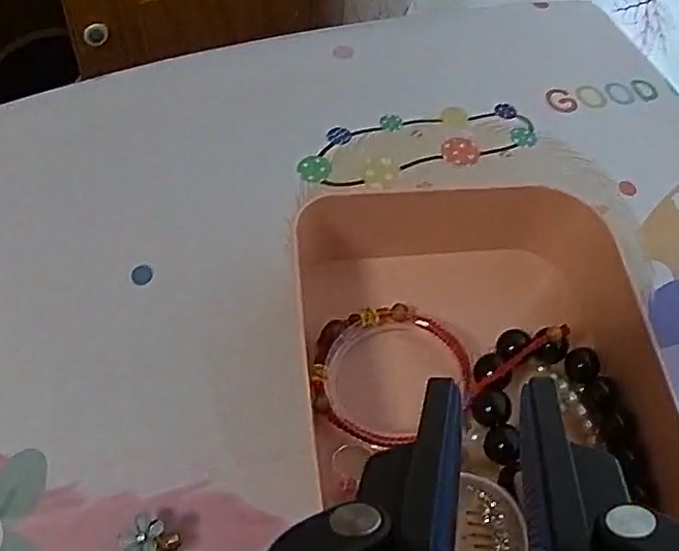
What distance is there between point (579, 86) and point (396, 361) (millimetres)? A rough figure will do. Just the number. 219
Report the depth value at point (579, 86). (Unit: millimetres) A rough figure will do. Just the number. 358
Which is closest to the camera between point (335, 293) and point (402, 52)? point (335, 293)
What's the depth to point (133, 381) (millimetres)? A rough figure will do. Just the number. 255
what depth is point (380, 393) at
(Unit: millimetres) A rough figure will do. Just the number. 250
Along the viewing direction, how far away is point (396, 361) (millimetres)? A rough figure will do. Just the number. 258
